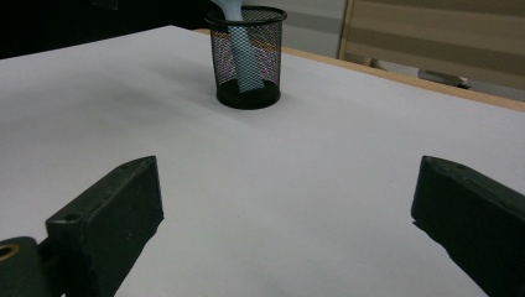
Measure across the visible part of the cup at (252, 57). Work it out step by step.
Real size ≈ 7.8 cm
Edges: (212, 55), (280, 59)
Apparent size = √((280 - 212)² + (59 - 55)²) = 68 px
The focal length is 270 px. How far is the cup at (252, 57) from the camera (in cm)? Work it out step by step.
Distance = focal length × real size / apparent size = 270 × 7.8 / 68 = 31.0 cm
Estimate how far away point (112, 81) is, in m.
0.384
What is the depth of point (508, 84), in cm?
112.3
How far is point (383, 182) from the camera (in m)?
0.224
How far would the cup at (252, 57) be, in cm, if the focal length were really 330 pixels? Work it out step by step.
Distance = focal length × real size / apparent size = 330 × 7.8 / 68 = 37.9 cm
